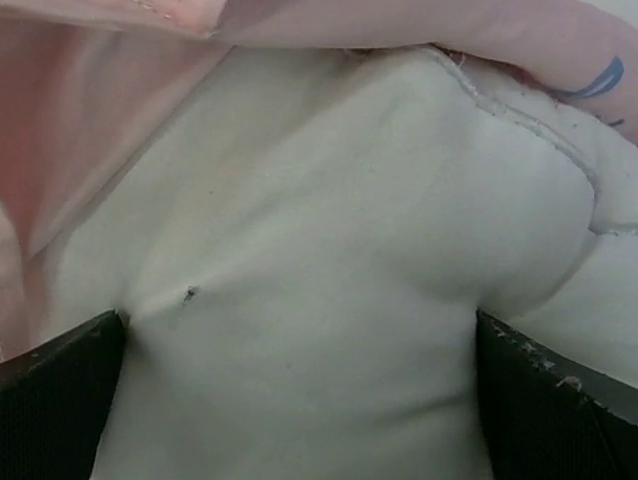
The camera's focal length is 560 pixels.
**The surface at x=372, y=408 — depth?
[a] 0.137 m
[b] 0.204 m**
a

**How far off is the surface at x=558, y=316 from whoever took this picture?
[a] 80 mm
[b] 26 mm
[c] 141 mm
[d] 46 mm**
c

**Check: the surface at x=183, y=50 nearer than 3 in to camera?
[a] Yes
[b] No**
b

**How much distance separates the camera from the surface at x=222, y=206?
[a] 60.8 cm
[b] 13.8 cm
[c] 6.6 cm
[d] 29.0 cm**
b

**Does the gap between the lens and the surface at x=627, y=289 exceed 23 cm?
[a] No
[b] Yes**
a

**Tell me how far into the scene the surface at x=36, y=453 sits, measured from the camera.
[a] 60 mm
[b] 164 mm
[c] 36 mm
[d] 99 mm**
d

